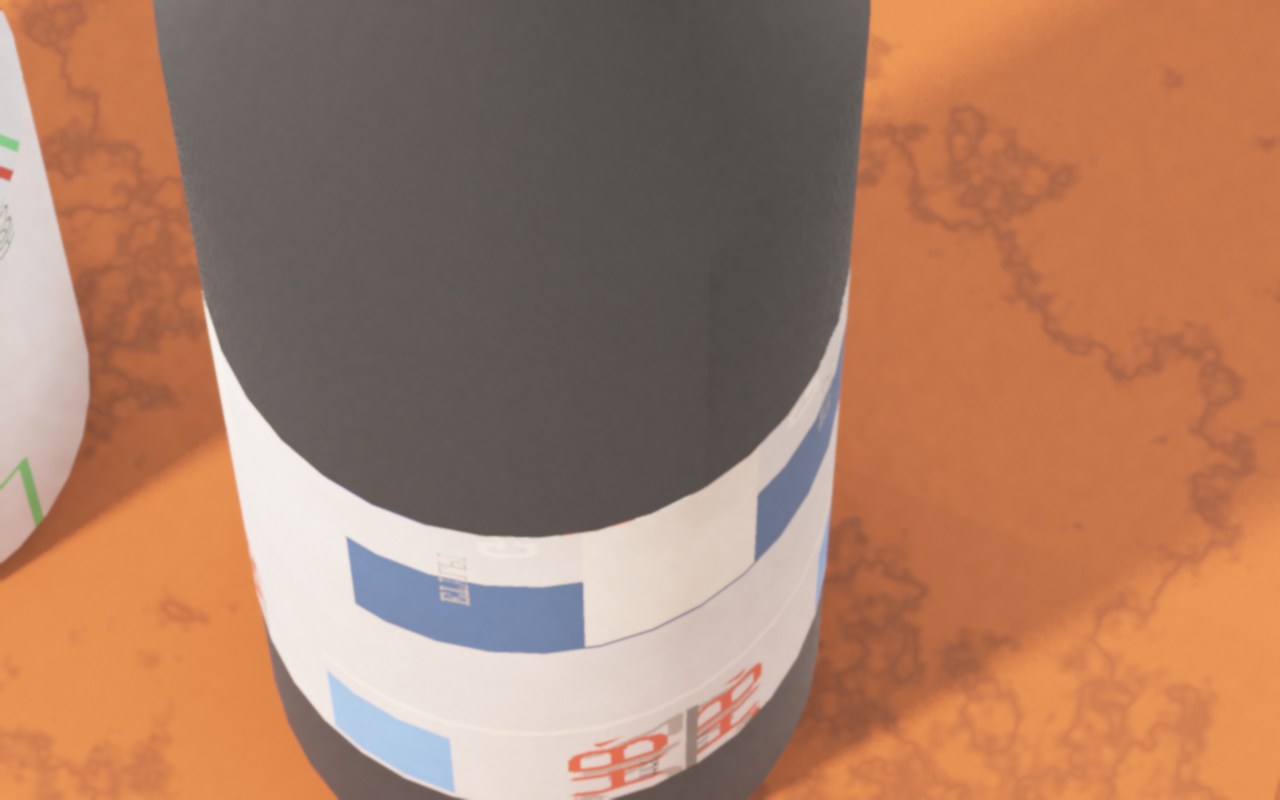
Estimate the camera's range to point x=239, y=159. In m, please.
It's about 0.683 m away.
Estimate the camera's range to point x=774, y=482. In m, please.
It's about 0.777 m away.
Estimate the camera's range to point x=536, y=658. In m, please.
It's about 0.796 m away.
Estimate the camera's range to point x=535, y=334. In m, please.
It's about 0.687 m away.
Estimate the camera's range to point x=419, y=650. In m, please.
It's about 0.802 m away.
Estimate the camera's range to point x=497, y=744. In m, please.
It's about 0.832 m away.
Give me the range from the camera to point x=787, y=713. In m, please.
Around 0.888 m.
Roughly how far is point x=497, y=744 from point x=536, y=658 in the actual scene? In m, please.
0.039 m or so.
